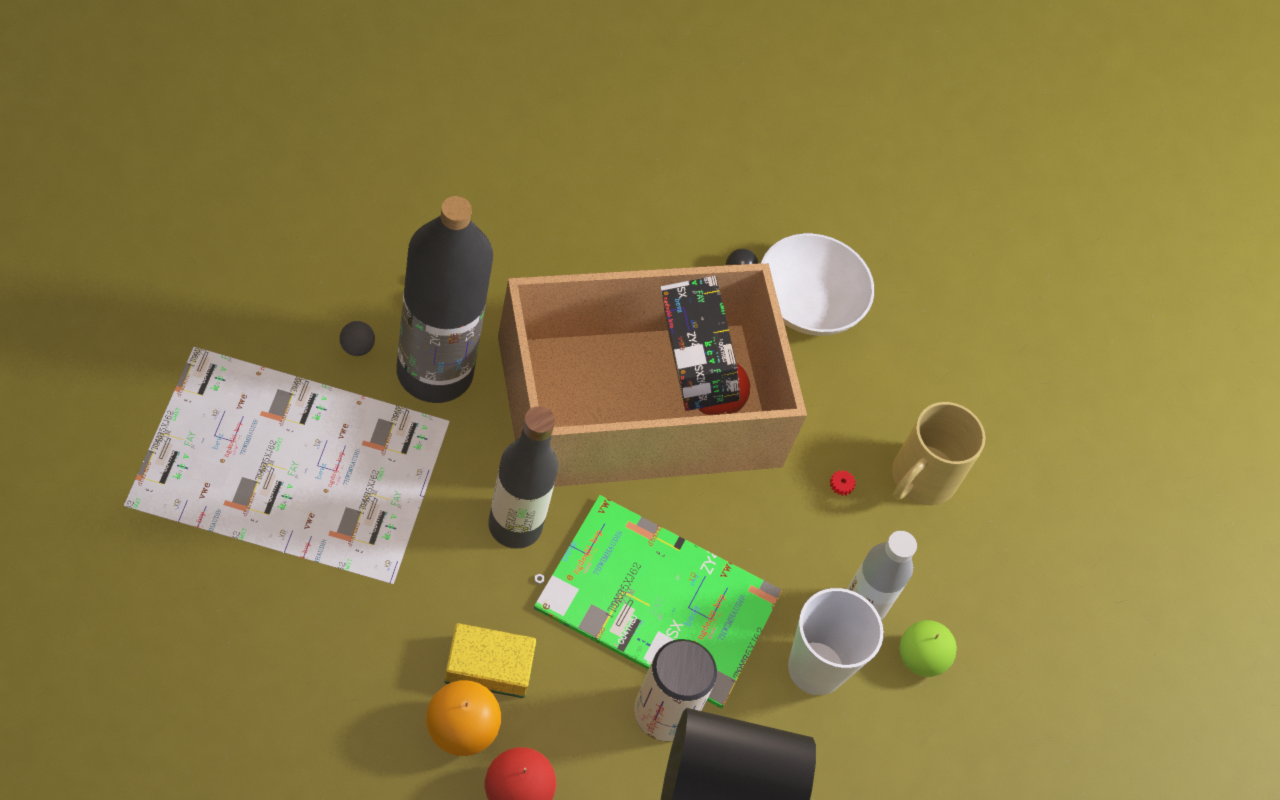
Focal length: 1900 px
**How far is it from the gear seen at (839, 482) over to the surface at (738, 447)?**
~0.4 feet

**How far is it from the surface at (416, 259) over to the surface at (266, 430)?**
~1.0 feet

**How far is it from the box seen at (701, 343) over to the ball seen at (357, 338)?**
~1.3 feet

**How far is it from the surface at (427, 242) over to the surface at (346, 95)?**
~1.6 feet

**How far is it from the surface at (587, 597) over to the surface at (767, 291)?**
~1.3 feet

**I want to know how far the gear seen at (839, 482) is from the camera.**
~7.1 feet

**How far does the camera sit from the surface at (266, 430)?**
~6.9 feet

